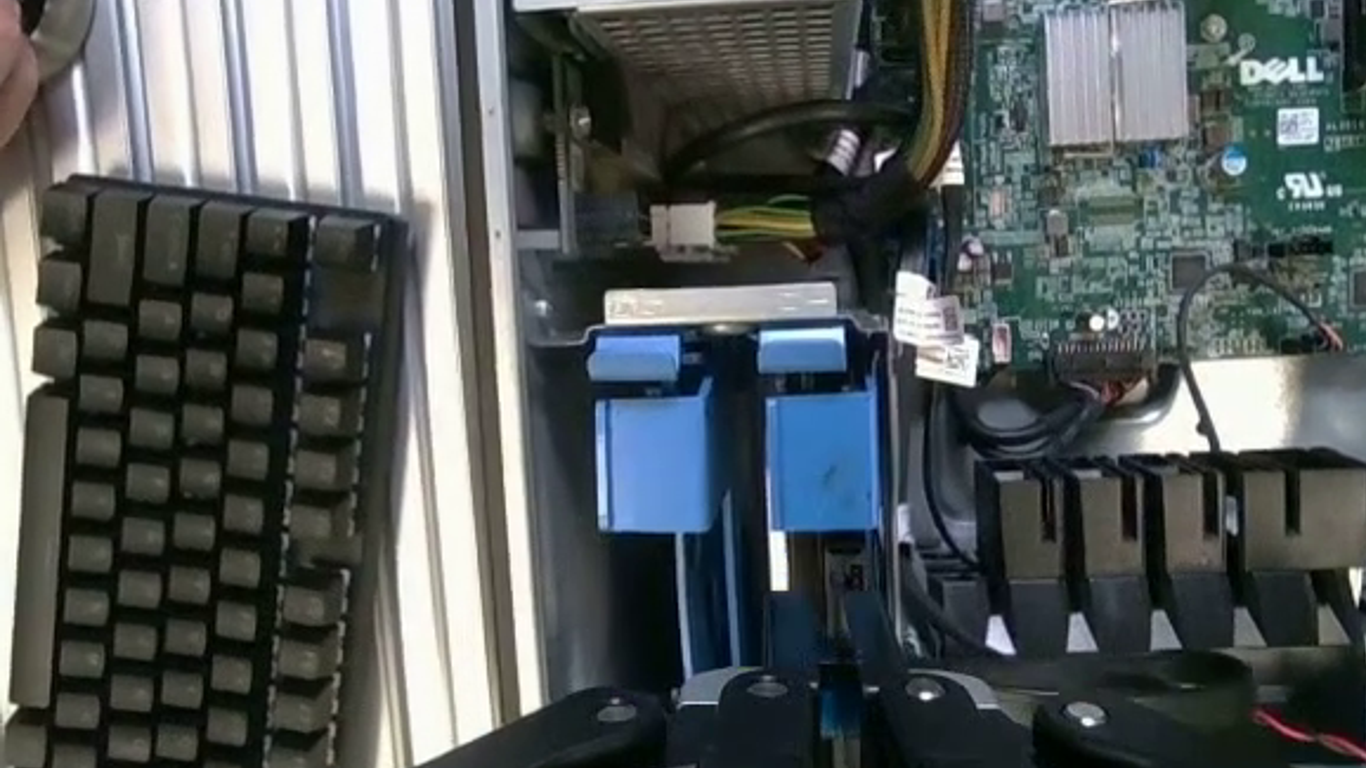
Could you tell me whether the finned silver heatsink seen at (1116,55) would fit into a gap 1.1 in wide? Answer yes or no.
no
